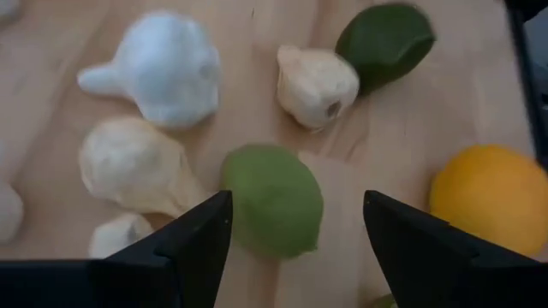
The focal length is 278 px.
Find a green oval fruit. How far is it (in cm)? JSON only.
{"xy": [272, 199], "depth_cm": 12.4}
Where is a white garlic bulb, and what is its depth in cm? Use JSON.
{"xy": [167, 64], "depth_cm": 12.2}
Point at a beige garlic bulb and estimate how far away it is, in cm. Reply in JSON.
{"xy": [137, 167], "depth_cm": 13.3}
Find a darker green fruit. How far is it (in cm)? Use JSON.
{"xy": [386, 41], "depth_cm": 16.5}
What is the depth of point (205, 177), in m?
0.157
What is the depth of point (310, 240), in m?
0.129
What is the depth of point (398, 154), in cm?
19.2
